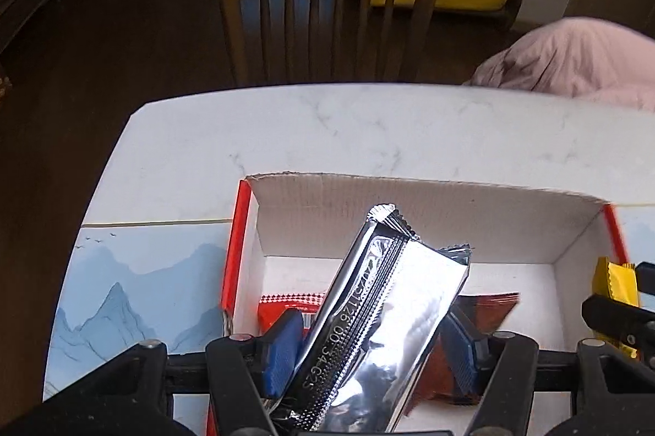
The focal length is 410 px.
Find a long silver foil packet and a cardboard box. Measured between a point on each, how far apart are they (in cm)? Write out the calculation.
Long silver foil packet: at (393, 290), depth ≈ 14.3 cm
Cardboard box: at (536, 242), depth ≈ 34.1 cm
Gap across the image ≈ 13.7 cm
Depth gap = 34.1 − 14.3 = 19.8 cm
Total distance = √(gap across the image² + depth gap²) = √(13.7² + 19.8²) = 24.1 cm
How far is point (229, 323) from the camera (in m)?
0.221
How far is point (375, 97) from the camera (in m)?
0.477
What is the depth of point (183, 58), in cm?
162.4
